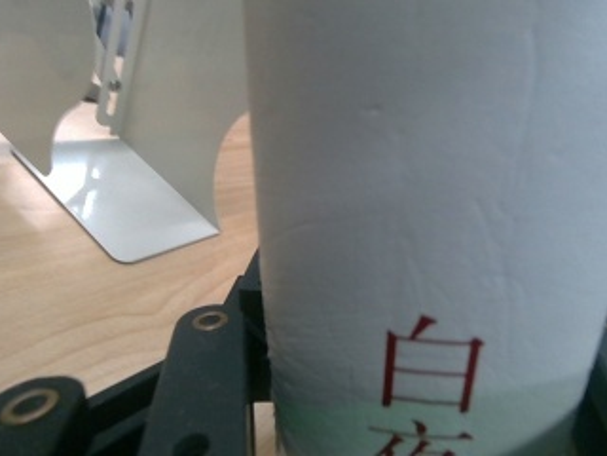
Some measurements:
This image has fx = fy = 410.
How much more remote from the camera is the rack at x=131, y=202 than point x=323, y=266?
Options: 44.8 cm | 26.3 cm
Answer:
26.3 cm
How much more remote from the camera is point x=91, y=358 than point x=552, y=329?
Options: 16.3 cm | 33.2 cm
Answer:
16.3 cm
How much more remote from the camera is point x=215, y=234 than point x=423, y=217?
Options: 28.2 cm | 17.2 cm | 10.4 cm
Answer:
28.2 cm
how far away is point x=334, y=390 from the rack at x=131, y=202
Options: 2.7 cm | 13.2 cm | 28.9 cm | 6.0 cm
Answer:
28.9 cm
